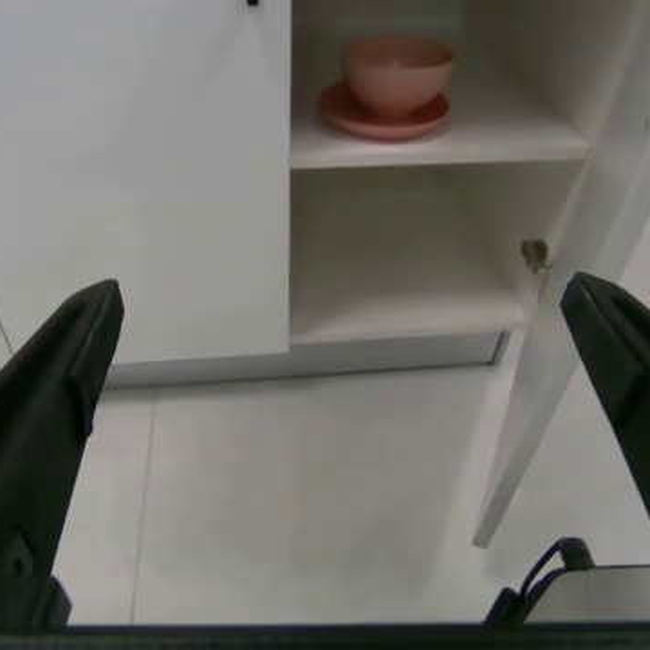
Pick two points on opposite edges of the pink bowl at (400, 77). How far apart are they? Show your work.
True size ≈ 12.7 cm
Endpoints: (345, 77), (448, 77)
Apparent size = 448 − 345 = 103 px
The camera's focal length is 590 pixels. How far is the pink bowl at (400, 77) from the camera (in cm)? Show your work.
Distance = focal length × true size / apparent size = 590 × 12.7 / 103 = 72.7 cm
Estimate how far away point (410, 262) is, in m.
1.000
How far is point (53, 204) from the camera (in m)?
0.679
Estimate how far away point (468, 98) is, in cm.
82.7
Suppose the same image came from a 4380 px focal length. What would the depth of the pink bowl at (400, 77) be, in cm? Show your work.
Distance = focal length × true size / apparent size = 4380 × 12.7 / 103 = 540.1 cm
